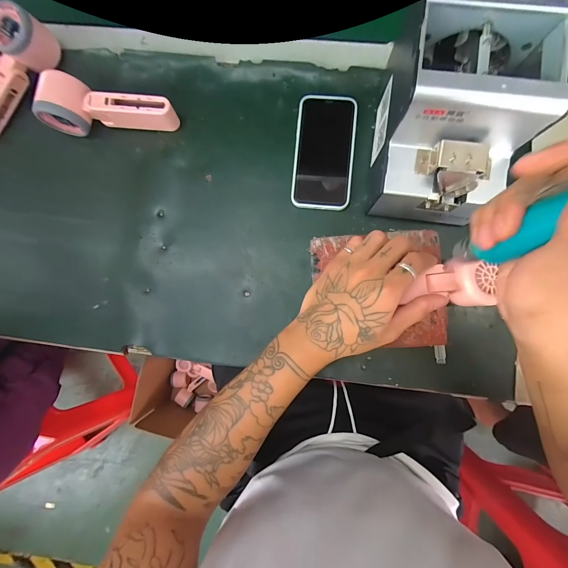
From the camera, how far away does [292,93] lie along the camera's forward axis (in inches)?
15.28

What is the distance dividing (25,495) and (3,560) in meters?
0.203

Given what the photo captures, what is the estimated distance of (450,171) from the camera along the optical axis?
0.919 feet

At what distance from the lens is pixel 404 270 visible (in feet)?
0.911

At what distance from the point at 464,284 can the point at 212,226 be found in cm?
30.6

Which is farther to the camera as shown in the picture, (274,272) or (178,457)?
(274,272)

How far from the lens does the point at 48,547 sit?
1.121m

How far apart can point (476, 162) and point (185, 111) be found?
359mm

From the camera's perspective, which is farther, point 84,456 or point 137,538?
point 84,456

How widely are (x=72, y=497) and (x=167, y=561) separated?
1265mm

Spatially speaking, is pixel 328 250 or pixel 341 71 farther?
pixel 341 71

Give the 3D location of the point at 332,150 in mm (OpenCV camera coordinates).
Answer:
(63, -174, 385)

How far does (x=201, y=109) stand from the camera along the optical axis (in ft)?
1.308

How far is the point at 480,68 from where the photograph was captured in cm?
25.5

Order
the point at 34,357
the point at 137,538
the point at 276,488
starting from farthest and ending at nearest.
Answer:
the point at 34,357 > the point at 276,488 > the point at 137,538

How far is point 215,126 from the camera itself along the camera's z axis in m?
0.398

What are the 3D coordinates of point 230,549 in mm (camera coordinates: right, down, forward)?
(-51, 254, 283)

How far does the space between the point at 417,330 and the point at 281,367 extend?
6.26 inches

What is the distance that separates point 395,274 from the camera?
0.903ft

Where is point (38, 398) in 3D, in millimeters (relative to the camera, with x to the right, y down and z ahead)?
(-524, 244, 632)

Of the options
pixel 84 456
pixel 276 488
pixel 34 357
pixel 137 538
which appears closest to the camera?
pixel 137 538

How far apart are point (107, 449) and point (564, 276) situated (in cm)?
135.3

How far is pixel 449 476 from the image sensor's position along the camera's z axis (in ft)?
1.526
